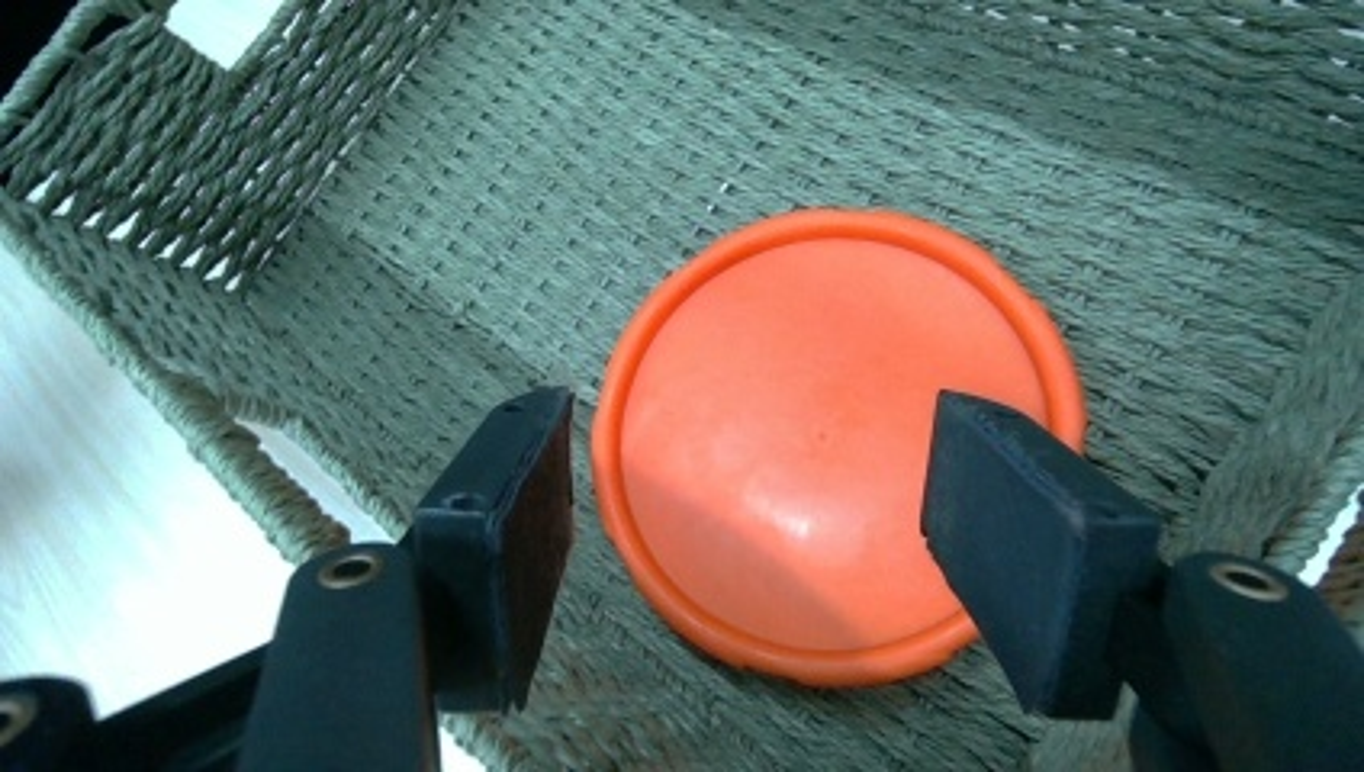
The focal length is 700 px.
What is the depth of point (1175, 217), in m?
0.22
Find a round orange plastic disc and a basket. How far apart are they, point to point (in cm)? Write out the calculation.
Round orange plastic disc: pixel (844, 313), depth ≈ 22.6 cm
Basket: pixel (358, 229), depth ≈ 33.0 cm
Offset in the image plane ≈ 21.1 cm
Depth offset = 33.0 - 22.6 = 10.4 cm
Distance = √(offset in the image plane² + depth offset²) = √(21.1² + 10.4²) = 23.5 cm
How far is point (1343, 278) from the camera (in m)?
0.20
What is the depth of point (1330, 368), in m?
0.17
